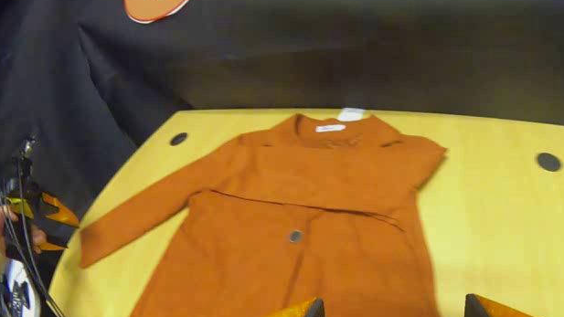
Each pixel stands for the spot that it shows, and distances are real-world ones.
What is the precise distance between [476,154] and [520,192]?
0.411 feet

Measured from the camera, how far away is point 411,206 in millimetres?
398

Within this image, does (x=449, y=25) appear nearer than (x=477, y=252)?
No

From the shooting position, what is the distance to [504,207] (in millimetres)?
352

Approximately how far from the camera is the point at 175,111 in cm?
90.8

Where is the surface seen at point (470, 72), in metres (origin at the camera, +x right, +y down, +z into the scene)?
(0.340, -0.197, 0.455)

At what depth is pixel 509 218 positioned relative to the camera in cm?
33.4

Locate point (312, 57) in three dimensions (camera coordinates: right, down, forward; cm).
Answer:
(4.7, -23.0, 56.3)

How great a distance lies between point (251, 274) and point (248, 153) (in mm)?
289

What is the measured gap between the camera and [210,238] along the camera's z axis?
0.472m

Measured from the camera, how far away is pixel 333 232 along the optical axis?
41.1 centimetres

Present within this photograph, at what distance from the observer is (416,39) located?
44.6cm

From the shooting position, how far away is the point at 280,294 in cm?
35.0

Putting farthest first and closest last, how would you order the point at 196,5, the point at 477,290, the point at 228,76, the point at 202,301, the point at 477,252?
the point at 228,76 > the point at 196,5 > the point at 202,301 > the point at 477,252 > the point at 477,290

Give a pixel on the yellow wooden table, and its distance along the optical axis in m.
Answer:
(529, 243), 0.289 m

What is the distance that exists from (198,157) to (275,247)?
1.160ft

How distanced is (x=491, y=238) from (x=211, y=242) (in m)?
0.435

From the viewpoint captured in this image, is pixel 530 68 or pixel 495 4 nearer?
pixel 495 4

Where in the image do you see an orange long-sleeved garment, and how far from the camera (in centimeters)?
(319,270), 36.5 centimeters
